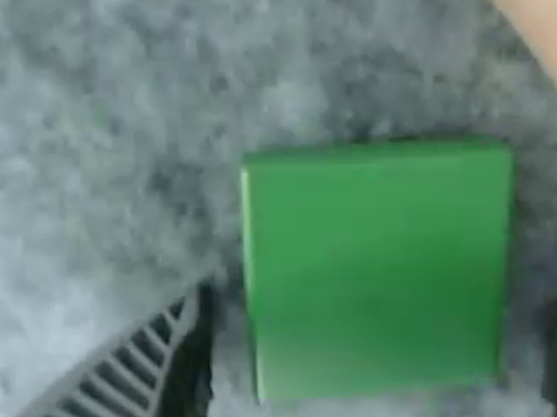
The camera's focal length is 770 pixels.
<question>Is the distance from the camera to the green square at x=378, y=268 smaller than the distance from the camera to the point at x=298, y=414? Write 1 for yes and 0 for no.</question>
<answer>1</answer>
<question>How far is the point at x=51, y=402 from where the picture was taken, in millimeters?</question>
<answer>Close to 95 millimeters.</answer>
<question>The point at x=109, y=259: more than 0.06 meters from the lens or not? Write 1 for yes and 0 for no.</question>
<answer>1</answer>
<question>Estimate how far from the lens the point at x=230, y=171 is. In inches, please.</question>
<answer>Maybe 4.3 inches.</answer>
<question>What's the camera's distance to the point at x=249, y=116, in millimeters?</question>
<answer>I'd estimate 107 millimeters.</answer>
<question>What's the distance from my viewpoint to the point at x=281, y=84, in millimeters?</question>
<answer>Roughly 106 millimeters from the viewpoint.</answer>
